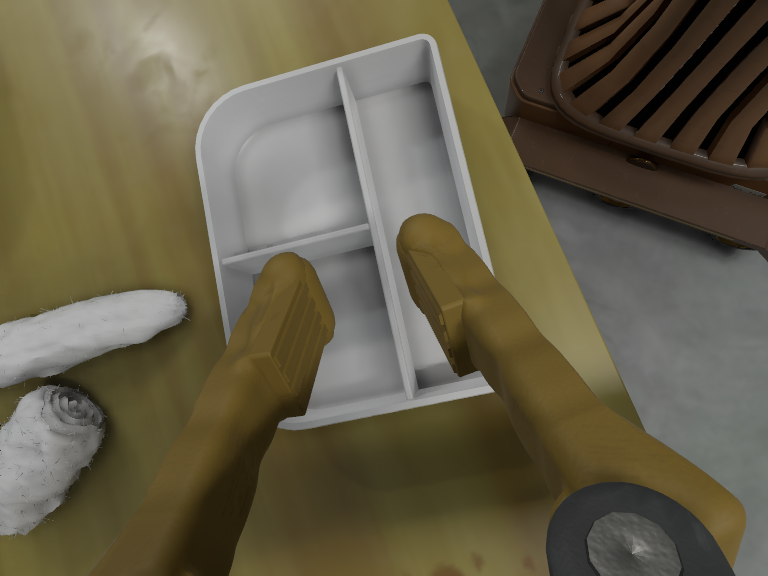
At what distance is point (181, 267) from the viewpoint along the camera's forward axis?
0.24 metres

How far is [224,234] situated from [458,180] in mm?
108

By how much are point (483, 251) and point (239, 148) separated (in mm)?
138

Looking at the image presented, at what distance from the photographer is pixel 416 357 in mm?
215

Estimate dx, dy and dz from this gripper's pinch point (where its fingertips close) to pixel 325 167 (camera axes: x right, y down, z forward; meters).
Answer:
(-0.024, -0.058, 0.096)

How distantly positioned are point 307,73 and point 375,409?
147 millimetres

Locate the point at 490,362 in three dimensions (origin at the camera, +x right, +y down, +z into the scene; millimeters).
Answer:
(21, 15, 91)

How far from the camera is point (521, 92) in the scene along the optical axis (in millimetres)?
791

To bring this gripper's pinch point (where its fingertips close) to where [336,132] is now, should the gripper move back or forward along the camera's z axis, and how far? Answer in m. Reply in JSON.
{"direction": "forward", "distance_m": 0.097}

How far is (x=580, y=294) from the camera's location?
21.0 centimetres

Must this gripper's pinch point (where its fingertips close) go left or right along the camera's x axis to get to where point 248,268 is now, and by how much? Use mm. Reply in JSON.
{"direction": "left", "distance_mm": 58}

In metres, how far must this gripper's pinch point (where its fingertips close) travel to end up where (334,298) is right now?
0.09

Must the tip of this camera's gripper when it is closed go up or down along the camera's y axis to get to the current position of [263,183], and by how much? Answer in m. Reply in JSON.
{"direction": "up", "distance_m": 0.050}

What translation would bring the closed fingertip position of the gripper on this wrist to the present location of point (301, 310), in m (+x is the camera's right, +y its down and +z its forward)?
(-0.015, 0.009, -0.017)

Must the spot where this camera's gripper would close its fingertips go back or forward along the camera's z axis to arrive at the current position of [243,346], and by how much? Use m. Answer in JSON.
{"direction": "back", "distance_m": 0.027}

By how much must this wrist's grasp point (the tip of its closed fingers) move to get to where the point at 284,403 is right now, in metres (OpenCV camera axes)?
(-0.018, 0.031, -0.027)

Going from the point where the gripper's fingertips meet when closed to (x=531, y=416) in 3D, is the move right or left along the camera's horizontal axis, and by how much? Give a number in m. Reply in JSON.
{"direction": "right", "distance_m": 0.029}

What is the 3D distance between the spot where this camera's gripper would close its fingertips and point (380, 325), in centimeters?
8.6

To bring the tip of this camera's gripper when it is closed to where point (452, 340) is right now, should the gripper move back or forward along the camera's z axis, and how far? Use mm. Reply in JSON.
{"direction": "back", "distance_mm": 35}

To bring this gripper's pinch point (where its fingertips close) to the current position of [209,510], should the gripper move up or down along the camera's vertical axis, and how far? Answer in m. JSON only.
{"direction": "down", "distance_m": 0.042}
